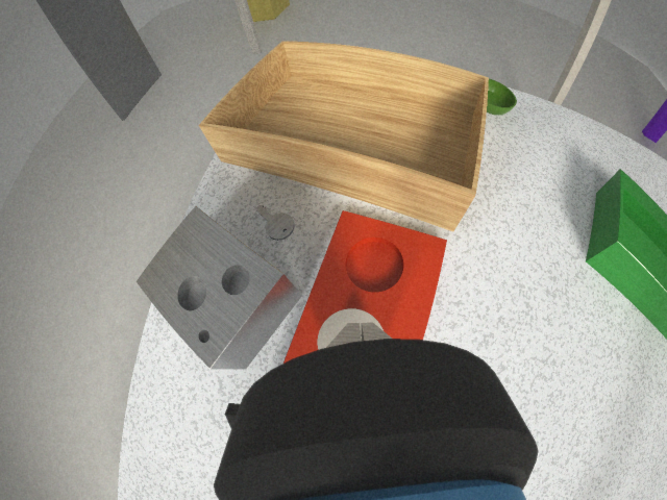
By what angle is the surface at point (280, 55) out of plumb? 1°
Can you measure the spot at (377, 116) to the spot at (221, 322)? 27.7 cm
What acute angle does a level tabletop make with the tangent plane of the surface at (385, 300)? 0°
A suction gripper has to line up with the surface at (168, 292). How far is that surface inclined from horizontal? 0°
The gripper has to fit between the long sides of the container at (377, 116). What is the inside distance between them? 17.1 cm
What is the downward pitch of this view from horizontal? 67°
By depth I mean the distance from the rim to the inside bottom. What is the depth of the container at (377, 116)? 5.8 cm
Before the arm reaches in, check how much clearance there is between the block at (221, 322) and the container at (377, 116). 8.2 cm
